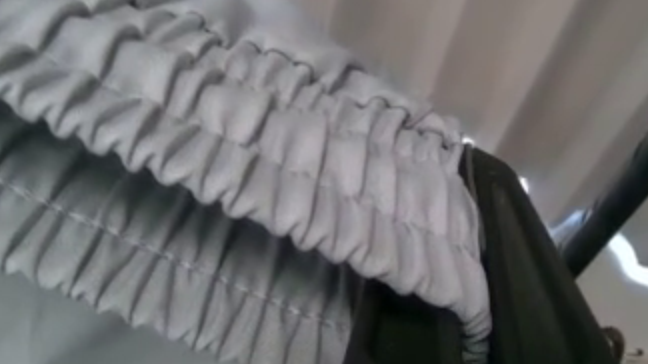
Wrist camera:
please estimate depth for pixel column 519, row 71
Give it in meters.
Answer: roughly 1.196 m
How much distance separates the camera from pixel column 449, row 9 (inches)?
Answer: roughly 47.9 in
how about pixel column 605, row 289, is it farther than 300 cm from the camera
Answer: nope
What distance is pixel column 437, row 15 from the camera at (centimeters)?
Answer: roughly 124.7 cm
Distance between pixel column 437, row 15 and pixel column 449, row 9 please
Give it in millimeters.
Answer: roughly 35 mm
